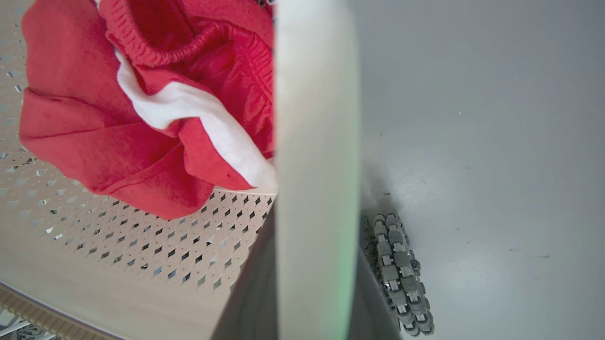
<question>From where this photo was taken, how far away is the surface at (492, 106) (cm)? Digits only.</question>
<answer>36.7</answer>
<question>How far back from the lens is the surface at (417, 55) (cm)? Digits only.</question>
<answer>37.3</answer>
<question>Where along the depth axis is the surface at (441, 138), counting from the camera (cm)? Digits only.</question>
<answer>40.1</answer>
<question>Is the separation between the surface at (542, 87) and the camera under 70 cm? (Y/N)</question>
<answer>Y</answer>
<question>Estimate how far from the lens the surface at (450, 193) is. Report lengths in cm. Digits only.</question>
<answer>42.8</answer>
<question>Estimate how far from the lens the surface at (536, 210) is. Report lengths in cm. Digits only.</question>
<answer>40.1</answer>
